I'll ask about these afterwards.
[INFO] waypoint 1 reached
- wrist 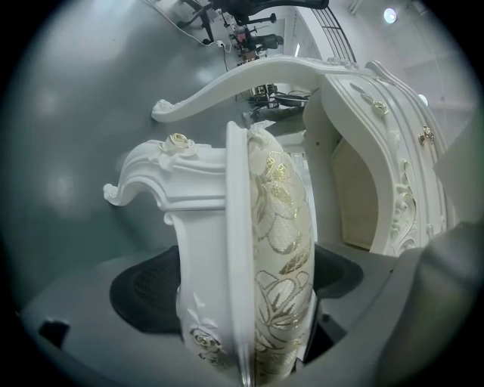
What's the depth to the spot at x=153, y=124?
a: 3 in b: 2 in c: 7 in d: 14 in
d
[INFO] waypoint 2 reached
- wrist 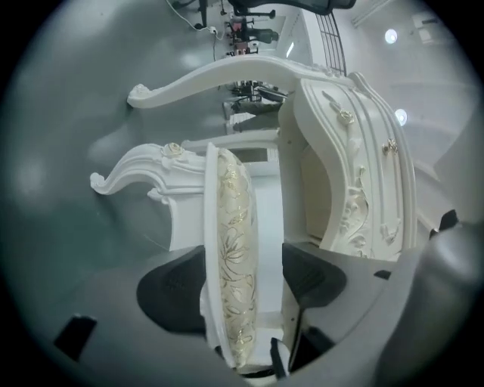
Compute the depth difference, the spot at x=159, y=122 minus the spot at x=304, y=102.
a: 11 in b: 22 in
a
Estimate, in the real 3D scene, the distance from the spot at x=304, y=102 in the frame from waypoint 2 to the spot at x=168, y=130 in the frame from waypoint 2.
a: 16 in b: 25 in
b
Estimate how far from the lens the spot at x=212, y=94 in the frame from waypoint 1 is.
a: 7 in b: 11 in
b
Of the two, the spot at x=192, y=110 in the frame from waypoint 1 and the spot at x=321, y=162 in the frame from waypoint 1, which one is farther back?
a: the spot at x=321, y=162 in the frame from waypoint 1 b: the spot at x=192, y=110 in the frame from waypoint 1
a
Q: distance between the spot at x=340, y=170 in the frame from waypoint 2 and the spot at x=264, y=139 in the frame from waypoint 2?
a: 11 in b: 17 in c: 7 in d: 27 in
b
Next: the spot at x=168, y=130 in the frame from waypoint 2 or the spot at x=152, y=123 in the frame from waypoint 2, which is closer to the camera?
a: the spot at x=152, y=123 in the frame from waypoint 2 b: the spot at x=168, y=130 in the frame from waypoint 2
a
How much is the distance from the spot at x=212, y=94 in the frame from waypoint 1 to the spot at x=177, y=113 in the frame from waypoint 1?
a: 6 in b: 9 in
a
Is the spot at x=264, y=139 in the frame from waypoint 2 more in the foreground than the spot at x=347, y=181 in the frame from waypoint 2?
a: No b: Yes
a
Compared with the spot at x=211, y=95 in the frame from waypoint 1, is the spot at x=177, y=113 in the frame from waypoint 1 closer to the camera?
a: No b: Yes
a
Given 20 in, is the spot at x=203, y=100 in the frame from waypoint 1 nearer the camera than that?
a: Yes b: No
a
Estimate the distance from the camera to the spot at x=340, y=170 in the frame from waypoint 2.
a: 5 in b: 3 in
a
